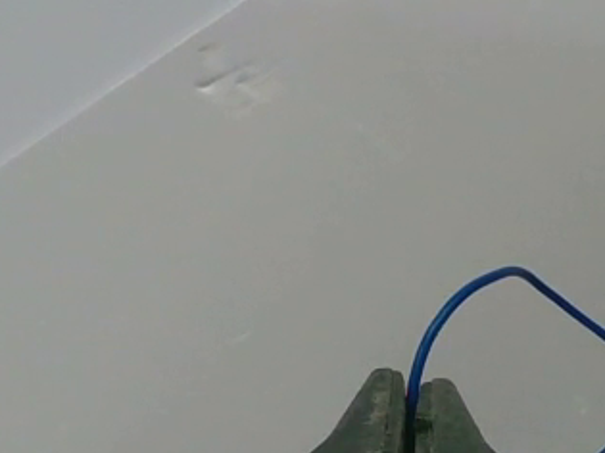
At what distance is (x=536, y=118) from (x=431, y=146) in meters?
0.056

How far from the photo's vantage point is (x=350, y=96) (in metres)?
0.415

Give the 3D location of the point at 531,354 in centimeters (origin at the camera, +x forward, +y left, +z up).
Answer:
(45.9, -13.1, -7.3)

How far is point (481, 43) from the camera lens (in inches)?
16.03

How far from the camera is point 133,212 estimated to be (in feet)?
1.410

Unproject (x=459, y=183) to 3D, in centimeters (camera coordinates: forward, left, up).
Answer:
(42.8, -8.3, 2.2)

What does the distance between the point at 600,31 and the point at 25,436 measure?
0.370m

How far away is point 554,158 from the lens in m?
0.425

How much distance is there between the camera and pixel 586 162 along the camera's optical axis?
1.397ft

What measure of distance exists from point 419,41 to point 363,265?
11.8 centimetres

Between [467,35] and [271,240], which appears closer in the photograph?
[467,35]

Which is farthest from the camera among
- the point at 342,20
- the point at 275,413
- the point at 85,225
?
the point at 275,413

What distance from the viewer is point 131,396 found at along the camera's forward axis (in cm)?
46.0

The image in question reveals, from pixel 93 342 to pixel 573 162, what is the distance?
26.9 centimetres

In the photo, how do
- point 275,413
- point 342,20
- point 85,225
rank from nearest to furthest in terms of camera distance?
point 342,20, point 85,225, point 275,413

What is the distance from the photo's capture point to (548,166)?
42.6cm

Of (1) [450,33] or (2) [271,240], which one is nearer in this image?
(1) [450,33]

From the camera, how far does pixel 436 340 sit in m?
0.455

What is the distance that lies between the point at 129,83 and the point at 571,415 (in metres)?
0.305

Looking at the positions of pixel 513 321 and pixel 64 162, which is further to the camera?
pixel 513 321

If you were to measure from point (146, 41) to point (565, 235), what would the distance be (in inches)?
9.19

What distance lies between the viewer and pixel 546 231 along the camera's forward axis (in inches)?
17.20

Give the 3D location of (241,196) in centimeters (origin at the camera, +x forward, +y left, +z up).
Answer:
(42.9, 2.9, 1.4)
